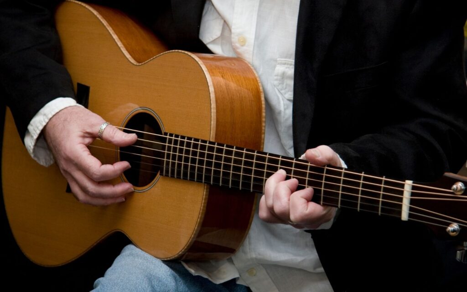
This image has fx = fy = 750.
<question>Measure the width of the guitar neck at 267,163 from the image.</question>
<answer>about 4.8 cm</answer>
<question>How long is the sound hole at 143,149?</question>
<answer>about 9.9 cm</answer>
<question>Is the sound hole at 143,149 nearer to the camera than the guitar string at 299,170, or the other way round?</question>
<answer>the guitar string</answer>
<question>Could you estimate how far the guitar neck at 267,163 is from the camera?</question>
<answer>about 89.1 cm</answer>
